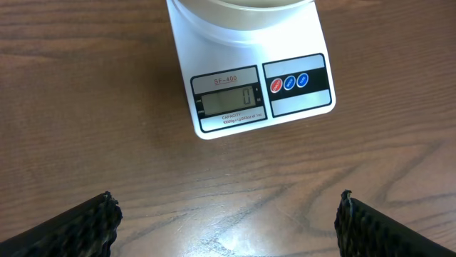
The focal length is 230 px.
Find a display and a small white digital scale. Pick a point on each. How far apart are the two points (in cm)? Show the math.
Display: pixel (235, 99), depth ≈ 22.7 cm
Small white digital scale: pixel (257, 75), depth ≈ 23.0 cm
Difference in the image plane ≈ 3.3 cm
Depth difference = 23.0 − 22.7 = 0.3 cm
Straight-line distance = √(difference in the image plane² + depth difference²) = √(3.3² + 0.3²) = 3.3 cm
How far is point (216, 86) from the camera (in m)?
0.224
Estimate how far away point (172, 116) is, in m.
0.237
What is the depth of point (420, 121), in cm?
26.9
